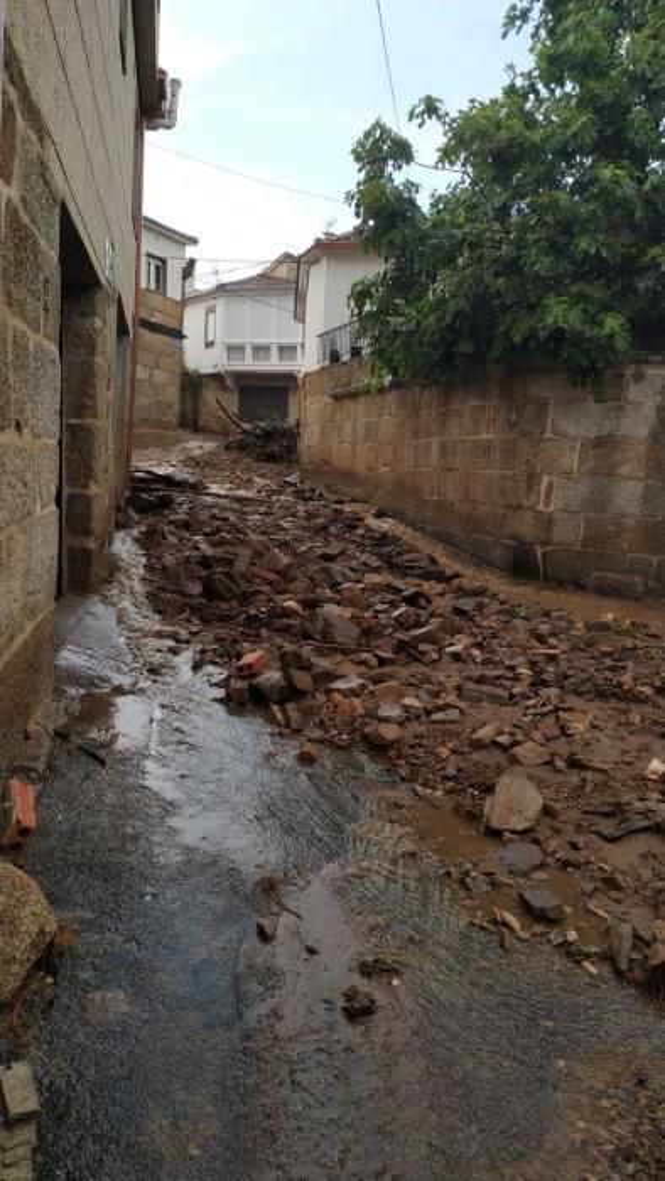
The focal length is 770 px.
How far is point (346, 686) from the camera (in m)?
4.066
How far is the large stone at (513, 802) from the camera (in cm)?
302.1
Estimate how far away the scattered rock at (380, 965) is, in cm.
209.8
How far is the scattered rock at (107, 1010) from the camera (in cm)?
178.5
